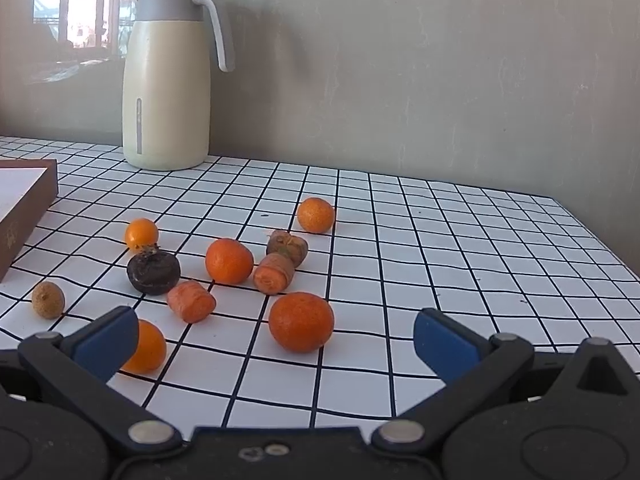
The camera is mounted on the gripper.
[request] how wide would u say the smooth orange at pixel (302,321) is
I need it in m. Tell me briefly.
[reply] Somewhere near 0.043 m.
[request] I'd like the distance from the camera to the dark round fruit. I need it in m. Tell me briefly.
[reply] I'd estimate 0.325 m.
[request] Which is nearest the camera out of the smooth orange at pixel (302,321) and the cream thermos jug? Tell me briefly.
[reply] Pretty sure it's the smooth orange.
